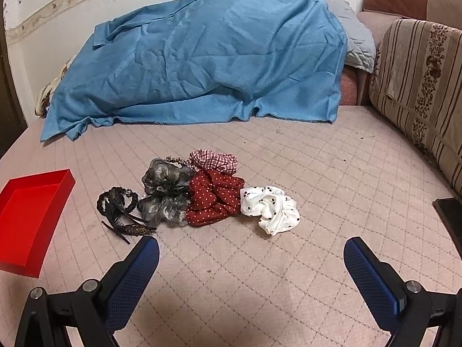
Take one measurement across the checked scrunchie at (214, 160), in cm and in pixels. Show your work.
True size ≈ 7.7 cm
Opposite edges: (188, 158), (237, 164)
Size in pixels = √((237 - 188)² + (164 - 158)²) = 49 px
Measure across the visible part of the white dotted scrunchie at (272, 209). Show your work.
True size ≈ 8.6 cm
Opposite edges: (245, 187), (293, 227)
Size in pixels = √((293 - 245)² + (227 - 187)²) = 62 px
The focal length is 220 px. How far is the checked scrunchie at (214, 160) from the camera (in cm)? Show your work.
Distance from the camera = focal length × true size / size in pixels = 220 × 7.7 / 49 = 34.6 cm
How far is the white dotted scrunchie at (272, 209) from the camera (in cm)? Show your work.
Distance from the camera = focal length × true size / size in pixels = 220 × 8.6 / 62 = 30.5 cm
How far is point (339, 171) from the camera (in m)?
0.401
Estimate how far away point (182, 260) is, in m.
0.265
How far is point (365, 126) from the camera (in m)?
0.548
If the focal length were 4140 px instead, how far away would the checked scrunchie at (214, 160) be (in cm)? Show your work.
Distance from the camera = focal length × true size / size in pixels = 4140 × 7.7 / 49 = 650.6 cm
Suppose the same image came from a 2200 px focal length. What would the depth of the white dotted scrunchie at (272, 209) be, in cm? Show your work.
Distance from the camera = focal length × true size / size in pixels = 2200 × 8.6 / 62 = 305.2 cm
